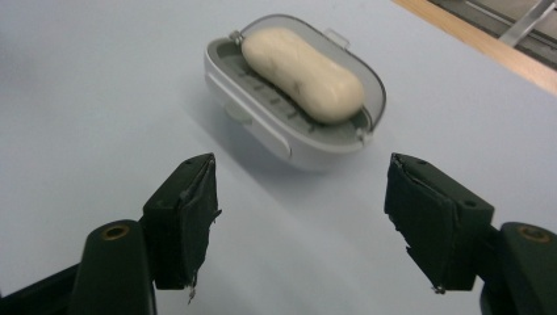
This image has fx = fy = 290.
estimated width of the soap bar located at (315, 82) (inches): 1.4
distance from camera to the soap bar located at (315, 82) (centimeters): 18.2
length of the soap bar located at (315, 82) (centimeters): 9.2
